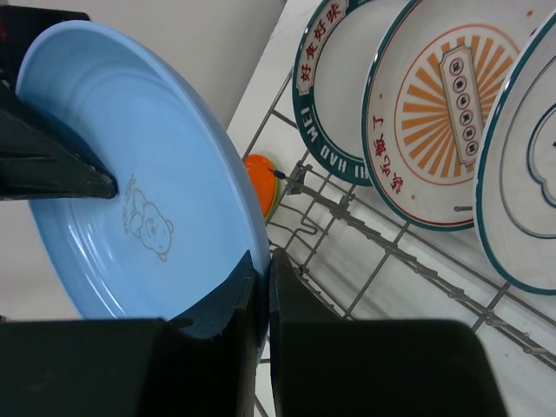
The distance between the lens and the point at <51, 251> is 22.6 centimeters.
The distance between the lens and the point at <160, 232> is 19.5 centimeters.
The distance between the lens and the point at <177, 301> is 19.9 centimeters.
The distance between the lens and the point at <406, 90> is 25.0 centimeters.
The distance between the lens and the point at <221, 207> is 15.5 centimeters.
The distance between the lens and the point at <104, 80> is 16.5 centimeters.
